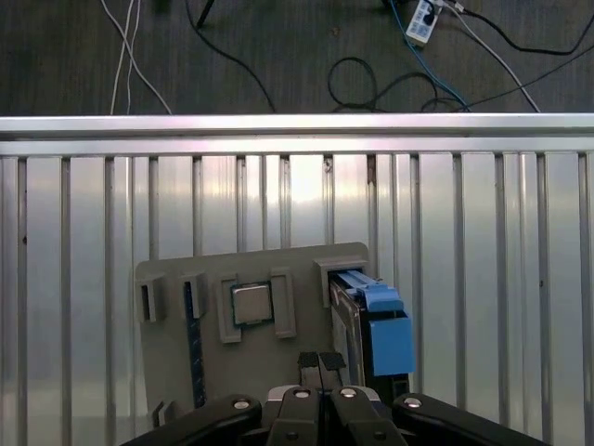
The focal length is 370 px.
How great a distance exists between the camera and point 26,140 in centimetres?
33.4

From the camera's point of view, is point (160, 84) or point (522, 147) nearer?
point (522, 147)

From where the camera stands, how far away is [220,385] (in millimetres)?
323

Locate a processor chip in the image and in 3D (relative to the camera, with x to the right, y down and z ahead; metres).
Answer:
(251, 303), at (-0.037, 0.065, 0.316)

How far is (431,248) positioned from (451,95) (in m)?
1.047

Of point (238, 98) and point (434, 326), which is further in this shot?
point (238, 98)

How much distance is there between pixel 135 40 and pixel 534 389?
1.356 metres

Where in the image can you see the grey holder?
[172,373]

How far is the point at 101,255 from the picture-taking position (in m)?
0.334

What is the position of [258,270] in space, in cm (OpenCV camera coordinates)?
(-3.2, 3.8, 32.5)

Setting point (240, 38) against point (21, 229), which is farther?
point (240, 38)

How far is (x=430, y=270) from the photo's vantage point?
33.9 centimetres

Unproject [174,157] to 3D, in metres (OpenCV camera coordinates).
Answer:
(-0.110, -0.064, 0.336)

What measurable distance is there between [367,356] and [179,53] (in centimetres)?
125.3

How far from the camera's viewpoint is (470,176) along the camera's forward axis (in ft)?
1.121

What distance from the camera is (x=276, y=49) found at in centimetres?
118.6

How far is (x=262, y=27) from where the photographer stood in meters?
1.186

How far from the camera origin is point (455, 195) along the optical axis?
0.345 meters

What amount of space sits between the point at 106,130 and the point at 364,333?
0.292 meters
